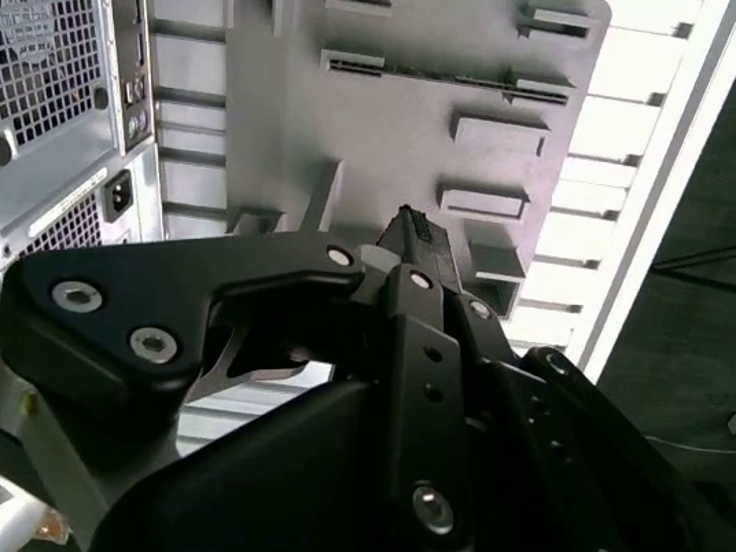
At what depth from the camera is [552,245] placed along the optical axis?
1.273 feet

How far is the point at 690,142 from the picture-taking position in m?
0.343

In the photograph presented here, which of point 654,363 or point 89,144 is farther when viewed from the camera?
point 654,363

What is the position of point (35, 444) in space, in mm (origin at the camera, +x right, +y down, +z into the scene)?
(-47, 24, 76)

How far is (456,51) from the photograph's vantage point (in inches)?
12.48

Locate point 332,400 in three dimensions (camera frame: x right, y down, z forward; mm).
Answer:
(-5, 19, 84)

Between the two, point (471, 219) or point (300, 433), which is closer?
point (300, 433)

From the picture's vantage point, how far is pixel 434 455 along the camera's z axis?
73 millimetres

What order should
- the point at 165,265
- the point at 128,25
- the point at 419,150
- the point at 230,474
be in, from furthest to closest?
1. the point at 419,150
2. the point at 128,25
3. the point at 165,265
4. the point at 230,474

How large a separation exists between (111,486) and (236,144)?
1.030 feet

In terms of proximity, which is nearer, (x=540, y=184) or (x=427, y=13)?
(x=427, y=13)

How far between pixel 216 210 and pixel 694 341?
1476 mm

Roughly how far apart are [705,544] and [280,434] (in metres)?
0.067

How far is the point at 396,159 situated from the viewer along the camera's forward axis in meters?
0.353

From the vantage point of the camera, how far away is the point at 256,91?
33.6cm

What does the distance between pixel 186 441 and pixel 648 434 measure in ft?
5.182

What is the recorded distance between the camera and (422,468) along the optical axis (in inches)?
2.73

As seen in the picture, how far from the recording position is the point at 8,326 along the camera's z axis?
0.072 m

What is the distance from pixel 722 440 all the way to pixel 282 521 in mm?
1990

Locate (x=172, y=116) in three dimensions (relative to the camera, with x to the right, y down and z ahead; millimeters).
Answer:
(-127, -104, 352)

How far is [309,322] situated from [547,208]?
0.944ft

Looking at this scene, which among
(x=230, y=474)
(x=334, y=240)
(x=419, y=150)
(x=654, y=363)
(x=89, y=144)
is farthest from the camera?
(x=654, y=363)

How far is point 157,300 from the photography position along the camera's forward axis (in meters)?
0.082
